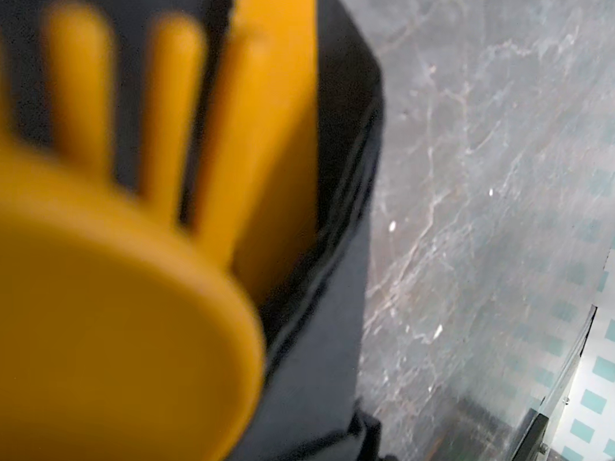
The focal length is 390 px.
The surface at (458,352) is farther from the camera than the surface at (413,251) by 0.04 meters.
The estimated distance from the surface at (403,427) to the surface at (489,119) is 0.08 meters.
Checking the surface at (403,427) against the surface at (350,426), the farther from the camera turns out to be the surface at (403,427).
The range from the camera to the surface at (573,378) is 0.50 meters.
